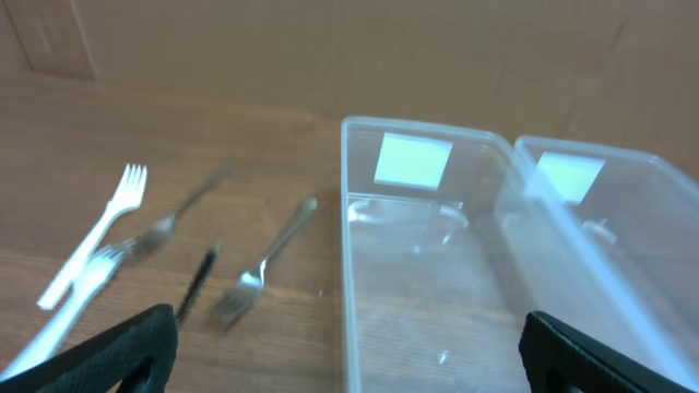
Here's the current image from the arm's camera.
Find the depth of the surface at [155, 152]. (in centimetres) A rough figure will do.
Roughly 46 centimetres from the viewpoint.
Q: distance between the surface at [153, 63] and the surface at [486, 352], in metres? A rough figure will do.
Just about 0.63 metres.
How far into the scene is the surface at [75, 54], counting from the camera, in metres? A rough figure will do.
Around 0.57 metres.
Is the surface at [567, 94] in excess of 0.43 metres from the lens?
Yes.
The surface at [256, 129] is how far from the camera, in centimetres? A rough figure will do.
Estimated at 54 centimetres.
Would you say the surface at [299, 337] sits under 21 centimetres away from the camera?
No.
